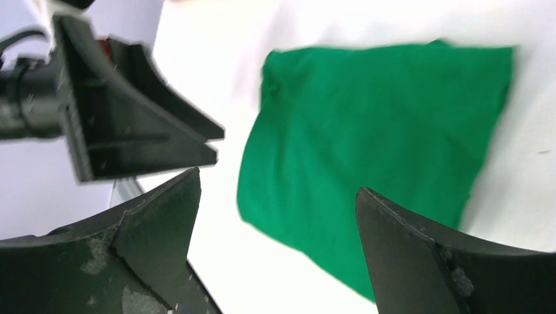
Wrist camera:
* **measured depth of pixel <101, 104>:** 7 inches
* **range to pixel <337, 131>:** 11 inches
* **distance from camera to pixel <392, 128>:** 9 inches
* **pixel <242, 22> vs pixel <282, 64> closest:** pixel <282, 64>
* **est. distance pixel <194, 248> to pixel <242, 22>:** 15 inches
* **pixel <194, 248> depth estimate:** 19 inches
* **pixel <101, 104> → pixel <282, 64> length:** 8 inches
